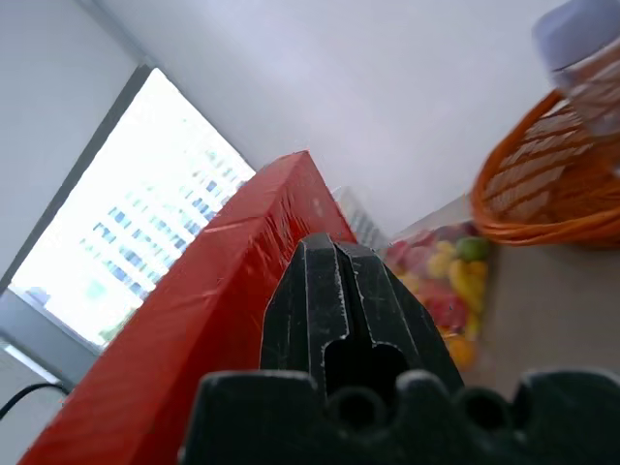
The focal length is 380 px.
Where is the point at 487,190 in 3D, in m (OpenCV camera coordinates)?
(0.191, -0.041, 0.402)

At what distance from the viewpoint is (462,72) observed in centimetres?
56.4

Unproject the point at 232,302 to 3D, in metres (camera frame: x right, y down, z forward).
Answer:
(-0.019, 0.019, 0.101)

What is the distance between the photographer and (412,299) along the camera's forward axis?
7.2 cm

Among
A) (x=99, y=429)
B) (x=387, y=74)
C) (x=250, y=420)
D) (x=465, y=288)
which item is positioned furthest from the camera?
(x=387, y=74)

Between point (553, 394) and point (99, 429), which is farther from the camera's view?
point (99, 429)

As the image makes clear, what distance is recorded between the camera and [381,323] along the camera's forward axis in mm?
65

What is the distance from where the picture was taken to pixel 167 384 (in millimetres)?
79

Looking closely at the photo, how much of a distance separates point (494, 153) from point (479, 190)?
5.3 centimetres

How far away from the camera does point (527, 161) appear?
408 mm

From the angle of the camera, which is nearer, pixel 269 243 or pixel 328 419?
pixel 328 419

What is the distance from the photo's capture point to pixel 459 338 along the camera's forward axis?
12.63 inches

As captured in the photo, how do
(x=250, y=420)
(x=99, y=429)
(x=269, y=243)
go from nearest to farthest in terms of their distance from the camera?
(x=250, y=420) → (x=99, y=429) → (x=269, y=243)

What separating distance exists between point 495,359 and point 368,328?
0.936 feet

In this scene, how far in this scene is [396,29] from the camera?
57.6cm

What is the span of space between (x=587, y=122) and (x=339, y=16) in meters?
0.45

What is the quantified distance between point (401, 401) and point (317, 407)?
0.042 feet

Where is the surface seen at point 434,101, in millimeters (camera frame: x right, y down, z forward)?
(207, -207, 618)

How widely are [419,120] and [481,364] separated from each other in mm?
458

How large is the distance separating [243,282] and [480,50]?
563 mm

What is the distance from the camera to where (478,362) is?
0.31 m

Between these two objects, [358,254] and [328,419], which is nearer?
[328,419]

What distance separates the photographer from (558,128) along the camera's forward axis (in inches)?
15.35
